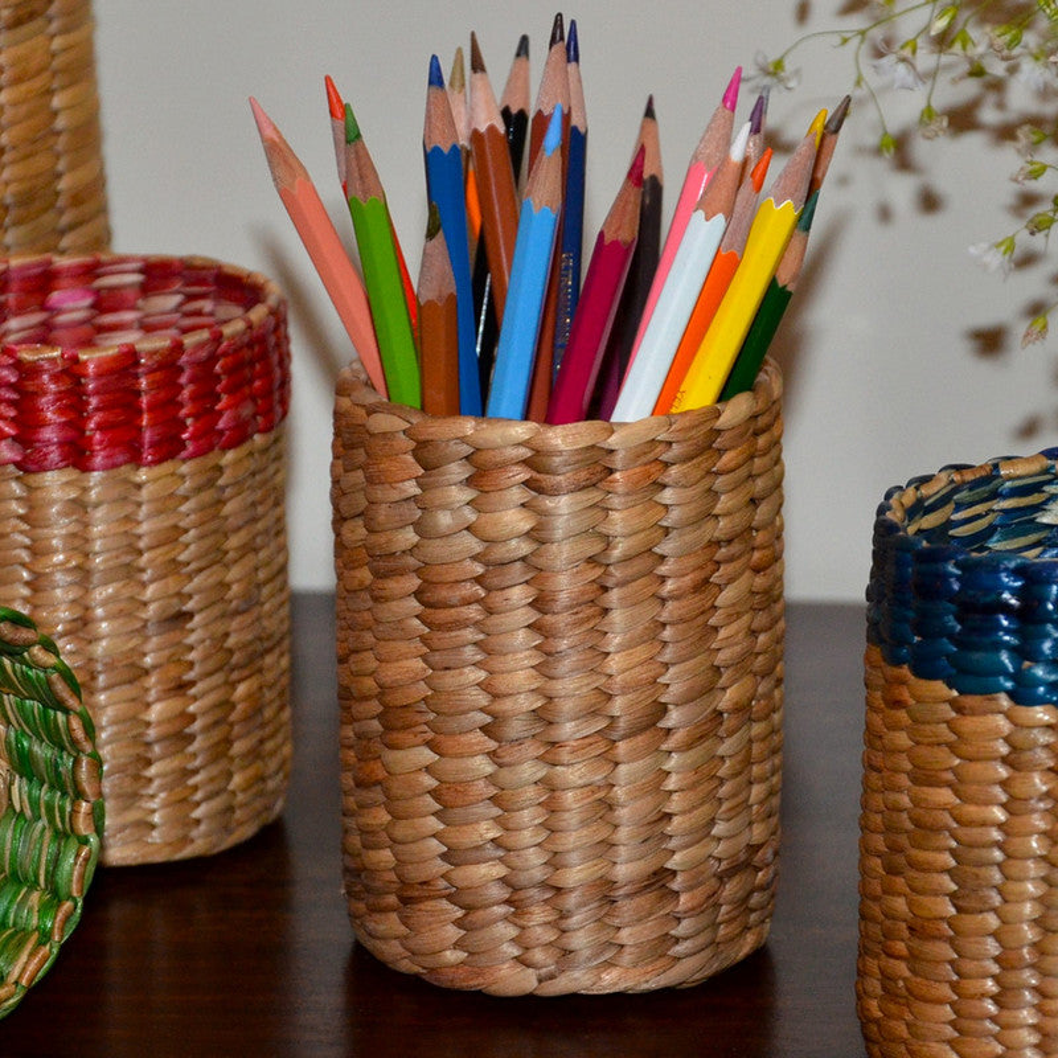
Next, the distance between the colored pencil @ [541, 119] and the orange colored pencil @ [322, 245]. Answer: Around 0.049 metres, point to point.
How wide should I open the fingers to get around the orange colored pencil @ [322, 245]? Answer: It measures about 0.006 metres.
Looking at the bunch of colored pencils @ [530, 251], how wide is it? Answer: My estimate is 0.089 metres.
